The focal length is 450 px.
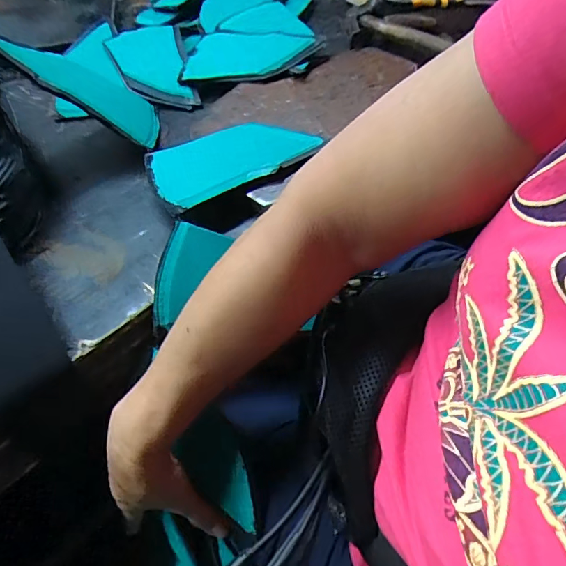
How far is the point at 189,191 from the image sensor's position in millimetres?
412

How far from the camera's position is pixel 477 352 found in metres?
0.203

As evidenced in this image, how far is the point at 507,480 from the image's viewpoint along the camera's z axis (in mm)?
172

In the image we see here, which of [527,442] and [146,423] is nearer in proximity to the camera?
[527,442]

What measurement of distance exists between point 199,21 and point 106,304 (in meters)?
0.442

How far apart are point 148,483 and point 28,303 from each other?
0.168 m

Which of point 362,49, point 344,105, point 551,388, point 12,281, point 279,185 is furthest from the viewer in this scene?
point 362,49

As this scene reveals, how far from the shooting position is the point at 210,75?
1.737 feet

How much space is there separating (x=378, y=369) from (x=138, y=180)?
31.6 centimetres

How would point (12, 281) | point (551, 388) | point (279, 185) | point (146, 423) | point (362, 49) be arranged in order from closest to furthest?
point (551, 388) < point (146, 423) < point (12, 281) < point (279, 185) < point (362, 49)

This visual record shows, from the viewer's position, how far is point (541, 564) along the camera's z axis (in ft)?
0.499

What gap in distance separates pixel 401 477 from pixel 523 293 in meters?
0.152

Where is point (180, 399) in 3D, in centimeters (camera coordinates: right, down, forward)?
(-7.1, 8.2, 31.6)

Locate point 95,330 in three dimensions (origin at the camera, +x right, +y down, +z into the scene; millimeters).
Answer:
(-154, 39, 370)

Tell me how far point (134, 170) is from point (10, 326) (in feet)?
0.698

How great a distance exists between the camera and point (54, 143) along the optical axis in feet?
1.711

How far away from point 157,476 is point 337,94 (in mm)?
417

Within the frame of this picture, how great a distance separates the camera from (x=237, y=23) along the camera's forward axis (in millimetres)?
597

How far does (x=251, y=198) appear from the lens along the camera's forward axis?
426mm

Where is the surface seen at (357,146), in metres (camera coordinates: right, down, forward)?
(0.041, -0.076, 0.252)

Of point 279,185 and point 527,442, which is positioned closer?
point 527,442

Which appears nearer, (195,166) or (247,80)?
(195,166)

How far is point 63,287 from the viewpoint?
1.313ft
